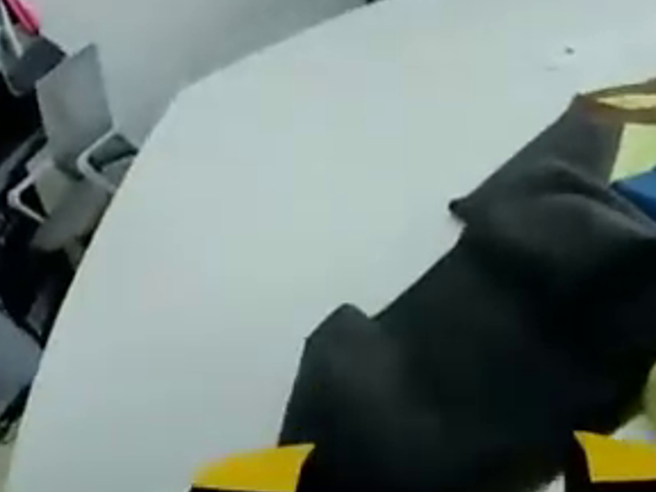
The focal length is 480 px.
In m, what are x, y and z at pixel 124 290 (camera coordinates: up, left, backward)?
(-0.034, 0.156, -0.344)

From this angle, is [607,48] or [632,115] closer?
[632,115]

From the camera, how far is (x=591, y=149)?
23.8cm

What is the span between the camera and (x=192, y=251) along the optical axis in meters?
0.342

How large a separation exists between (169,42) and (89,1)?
50.1 cm

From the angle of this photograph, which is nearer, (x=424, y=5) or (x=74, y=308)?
(x=74, y=308)

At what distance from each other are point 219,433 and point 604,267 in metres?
0.174

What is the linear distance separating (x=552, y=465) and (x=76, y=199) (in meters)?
1.999

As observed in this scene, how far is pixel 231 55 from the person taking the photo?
2380 mm

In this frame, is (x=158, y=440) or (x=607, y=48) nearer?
(x=158, y=440)

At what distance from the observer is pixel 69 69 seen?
1.690 m

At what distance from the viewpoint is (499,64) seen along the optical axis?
1.277ft

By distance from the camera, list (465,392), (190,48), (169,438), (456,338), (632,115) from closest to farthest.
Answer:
(465,392)
(456,338)
(169,438)
(632,115)
(190,48)

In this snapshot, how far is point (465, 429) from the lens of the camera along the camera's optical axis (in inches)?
5.56

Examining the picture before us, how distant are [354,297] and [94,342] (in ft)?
0.645

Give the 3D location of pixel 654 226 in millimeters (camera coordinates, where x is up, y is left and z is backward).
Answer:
(7, -132, -164)

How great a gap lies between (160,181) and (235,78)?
0.326m

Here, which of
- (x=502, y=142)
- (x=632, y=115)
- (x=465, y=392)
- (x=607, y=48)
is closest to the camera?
(x=465, y=392)

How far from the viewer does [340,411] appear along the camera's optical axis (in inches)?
6.01

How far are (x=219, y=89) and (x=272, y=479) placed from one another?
73.5 centimetres

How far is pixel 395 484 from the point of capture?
0.130 meters

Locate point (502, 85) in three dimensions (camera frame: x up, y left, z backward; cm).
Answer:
(13.0, -13.7, -35.4)

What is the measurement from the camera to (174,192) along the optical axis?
0.450 m
